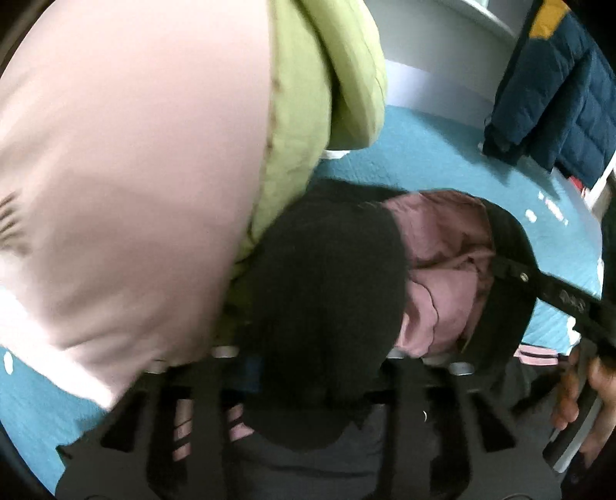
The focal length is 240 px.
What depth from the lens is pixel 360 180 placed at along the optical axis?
12.51 inches

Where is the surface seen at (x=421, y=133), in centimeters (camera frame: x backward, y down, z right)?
(-44.4, -26.3, 26.0)

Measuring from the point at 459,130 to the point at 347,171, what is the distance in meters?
0.486

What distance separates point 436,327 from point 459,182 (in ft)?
1.076

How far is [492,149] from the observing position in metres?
0.422

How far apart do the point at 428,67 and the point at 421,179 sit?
1.336ft

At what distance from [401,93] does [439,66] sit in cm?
15.4

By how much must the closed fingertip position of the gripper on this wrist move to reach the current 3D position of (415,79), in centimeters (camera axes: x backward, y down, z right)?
(-33.2, -49.4, 29.2)

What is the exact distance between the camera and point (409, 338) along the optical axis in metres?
0.151

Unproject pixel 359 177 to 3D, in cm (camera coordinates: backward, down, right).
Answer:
(-32.1, -10.2, 7.3)

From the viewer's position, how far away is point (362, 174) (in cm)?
32.6

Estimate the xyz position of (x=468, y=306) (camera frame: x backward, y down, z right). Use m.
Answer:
(-0.157, 0.047, 0.133)

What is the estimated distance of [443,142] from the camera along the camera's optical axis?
443 millimetres

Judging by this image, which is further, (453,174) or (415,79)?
(415,79)

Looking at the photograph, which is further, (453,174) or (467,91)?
(467,91)

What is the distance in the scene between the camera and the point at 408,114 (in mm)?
502

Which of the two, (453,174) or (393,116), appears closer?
(453,174)

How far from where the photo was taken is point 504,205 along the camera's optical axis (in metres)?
0.349

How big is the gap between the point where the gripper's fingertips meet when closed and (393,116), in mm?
536

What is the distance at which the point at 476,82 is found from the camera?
0.426 metres

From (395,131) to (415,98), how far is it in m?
0.228

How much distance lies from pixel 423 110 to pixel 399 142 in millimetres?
287

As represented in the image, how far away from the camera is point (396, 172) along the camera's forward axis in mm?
342
